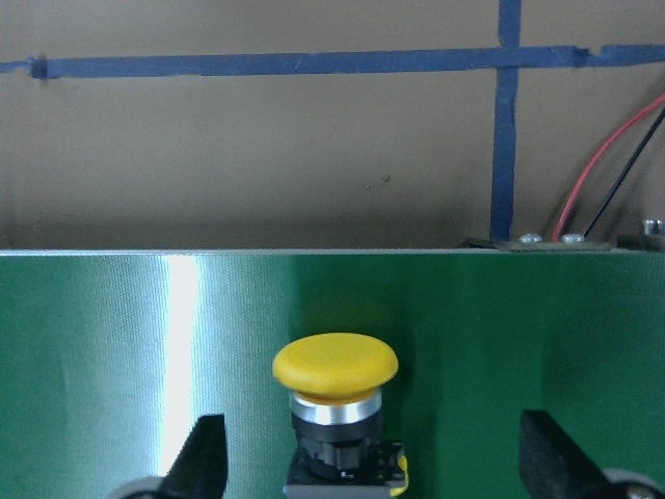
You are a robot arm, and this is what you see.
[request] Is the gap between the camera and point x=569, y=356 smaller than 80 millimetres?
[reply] Nope.
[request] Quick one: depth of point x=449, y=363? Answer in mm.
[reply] 172
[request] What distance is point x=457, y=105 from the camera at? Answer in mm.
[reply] 233
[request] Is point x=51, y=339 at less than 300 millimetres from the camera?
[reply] Yep.
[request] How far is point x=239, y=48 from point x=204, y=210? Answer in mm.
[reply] 83
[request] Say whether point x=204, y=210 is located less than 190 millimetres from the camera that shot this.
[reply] Nope.
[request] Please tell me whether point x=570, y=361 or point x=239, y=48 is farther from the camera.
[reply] point x=239, y=48
